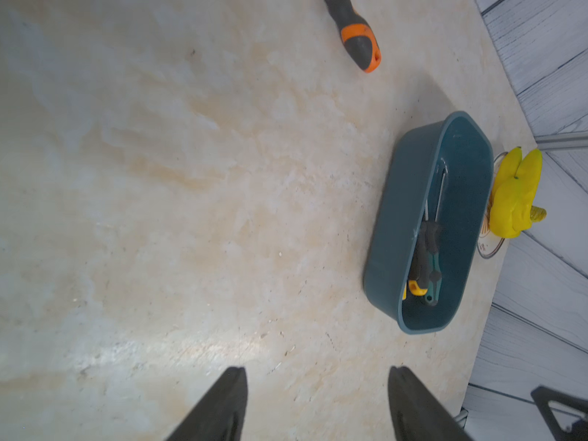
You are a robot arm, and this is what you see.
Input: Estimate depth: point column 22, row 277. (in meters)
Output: approx. 0.149 meters
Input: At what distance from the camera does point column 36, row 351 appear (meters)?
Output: approx. 0.156 meters
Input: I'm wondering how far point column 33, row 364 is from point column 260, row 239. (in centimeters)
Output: approx. 15.9 centimeters
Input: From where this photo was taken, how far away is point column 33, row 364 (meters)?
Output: approx. 0.155 meters
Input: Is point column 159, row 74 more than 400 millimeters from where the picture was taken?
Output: no
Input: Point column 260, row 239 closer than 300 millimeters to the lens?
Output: yes
